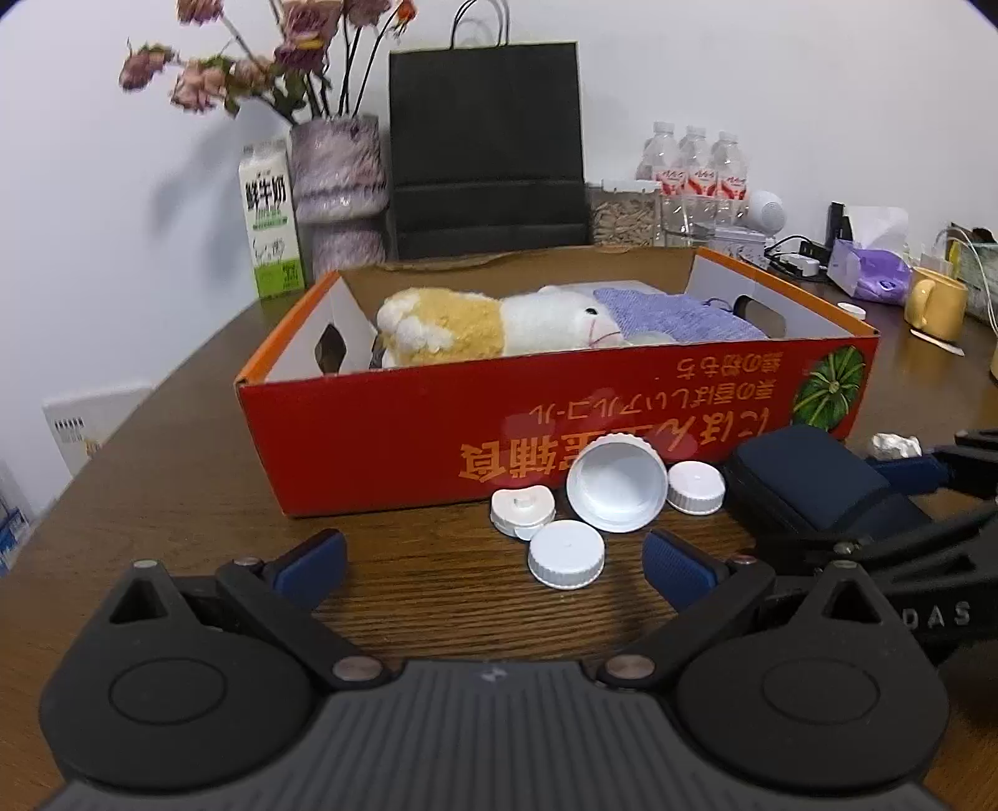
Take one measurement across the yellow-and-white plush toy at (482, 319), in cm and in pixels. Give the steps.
Actual span: about 12.6 cm
Opposite edges: (379, 330), (605, 308)
Apparent span = sqrt((605 - 379)^2 + (330 - 308)^2) = 227 px
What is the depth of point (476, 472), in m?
0.200
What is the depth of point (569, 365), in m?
0.177
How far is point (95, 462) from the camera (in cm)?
25.5
